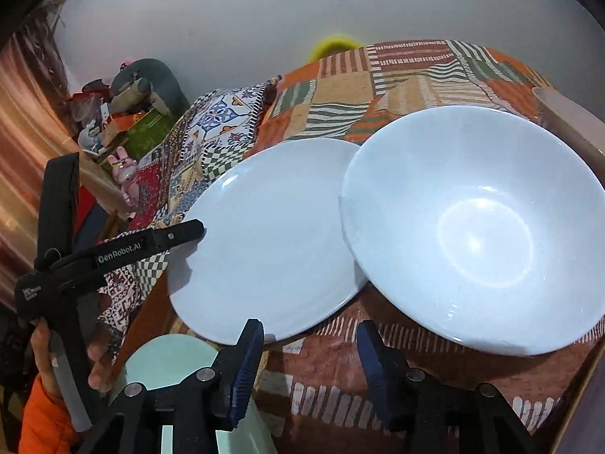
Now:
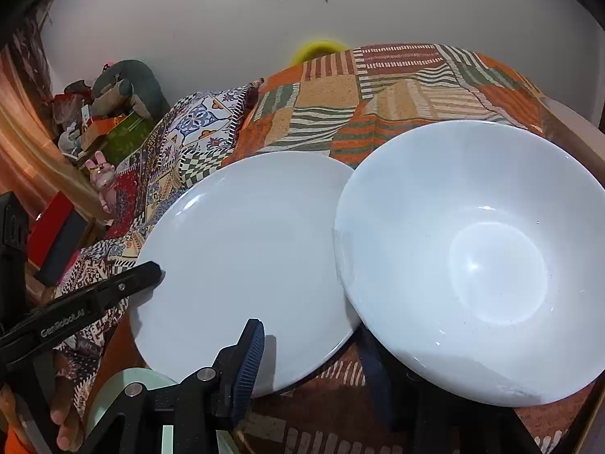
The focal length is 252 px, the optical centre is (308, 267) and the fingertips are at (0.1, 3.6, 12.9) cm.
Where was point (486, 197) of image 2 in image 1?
[481, 178]
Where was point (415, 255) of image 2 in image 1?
[413, 226]
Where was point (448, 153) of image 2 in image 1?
[446, 137]
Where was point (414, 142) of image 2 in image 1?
[415, 125]
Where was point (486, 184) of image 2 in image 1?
[481, 166]
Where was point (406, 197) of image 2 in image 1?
[406, 177]
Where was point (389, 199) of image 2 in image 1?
[390, 177]
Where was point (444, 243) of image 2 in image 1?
[441, 217]
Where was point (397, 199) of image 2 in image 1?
[397, 178]
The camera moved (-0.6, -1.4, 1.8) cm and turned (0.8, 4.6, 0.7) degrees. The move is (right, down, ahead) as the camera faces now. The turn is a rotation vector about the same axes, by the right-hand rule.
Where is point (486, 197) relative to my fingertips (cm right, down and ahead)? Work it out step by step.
Match in image 1: (481, 178)
Lens distortion: significant, but it mostly cancels in the depth
Corrected for the turn = (481, 178) rotated by (-0.8, -4.6, -0.7) degrees = (451, 184)
Disparity in x = 451 − 486 = -35 px
Pixels from centre = 451 − 308 = 143 px
Depth = (focal length × move right − pixels from centre × move ahead) ÷ disparity = (252 × (-0.6) − 143 × 1.8) ÷ (-35) = (-151.2 − 257.4) ÷ (-35) = -408.6 ÷ (-35) = 11.7 cm
Right of the camera ≈ 10.5 cm
Down from the camera ≈ -4.1 cm
From the fingertips = (right, down, depth) − fingertips = (10.5, -4.1, 11.7) − (0.1, 3.6, 12.9) = (10.4, -7.7, -1.2) cm
Between the fingers? no
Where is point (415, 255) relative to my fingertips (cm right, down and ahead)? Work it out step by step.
Match in image 1: (413, 226)
Lens distortion: small
Corrected for the turn = (413, 226) rotated by (-0.8, -4.6, -0.7) degrees = (389, 230)
Disparity in x = 389 − 415 = -26 px
Pixels from centre = 389 − 308 = 81 px
Depth = (focal length × move right − pixels from centre × move ahead) ÷ disparity = (252 × (-0.6) − 81 × 1.8) ÷ (-26) = (-151.2 − 145.8) ÷ (-26) = -297 ÷ (-26) = 11.4 cm
Right of the camera ≈ 5.2 cm
Down from the camera ≈ -0.6 cm
From the fingertips = (right, down, depth) − fingertips = (5.2, -0.6, 11.4) − (0.1, 3.6, 12.9) = (5.1, -4.2, -1.5) cm
Between the fingers? no
